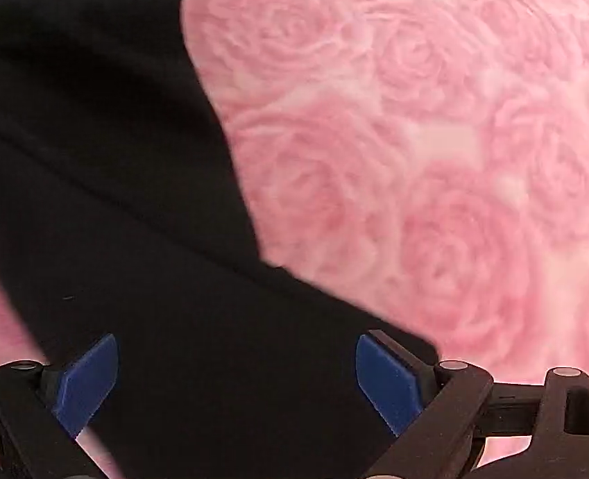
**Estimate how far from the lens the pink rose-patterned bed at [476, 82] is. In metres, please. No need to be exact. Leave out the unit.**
0.35

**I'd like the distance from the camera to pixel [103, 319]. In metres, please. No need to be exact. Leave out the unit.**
0.23

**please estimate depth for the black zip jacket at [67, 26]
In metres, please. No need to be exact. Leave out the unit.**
0.27

